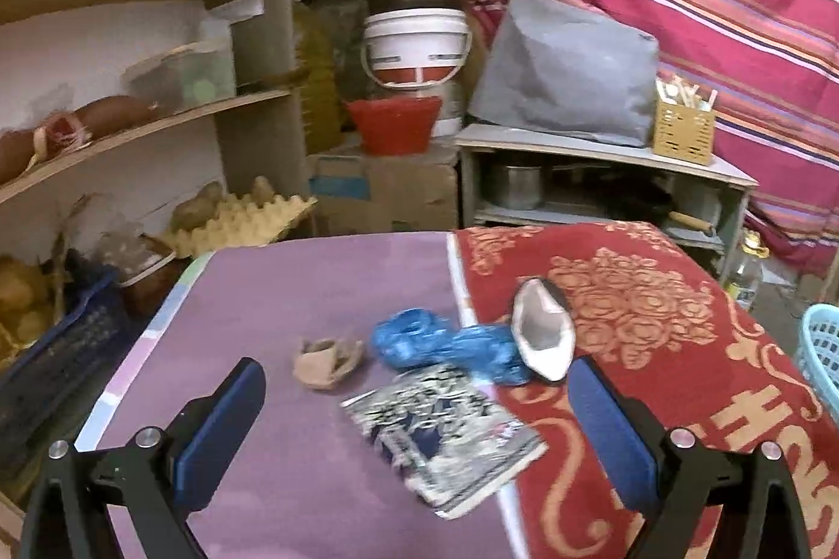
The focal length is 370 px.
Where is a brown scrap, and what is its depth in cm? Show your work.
Location: (327, 358)
Edges: (292, 364), (361, 364)
Span in pixels = 361 - 292 = 69 px
Actual span ≈ 5.4 cm
Depth = focal length * actual span / span in pixels = 370 * 5.4 / 69 = 29.0 cm
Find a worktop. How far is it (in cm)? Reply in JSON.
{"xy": [324, 535], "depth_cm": 17.3}
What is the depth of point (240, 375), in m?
0.092
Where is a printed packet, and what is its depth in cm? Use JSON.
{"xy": [444, 439], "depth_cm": 22.7}
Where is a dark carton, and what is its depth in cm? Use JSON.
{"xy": [540, 331], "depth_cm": 25.5}
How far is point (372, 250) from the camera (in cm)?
46.7
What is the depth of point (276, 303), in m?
0.389
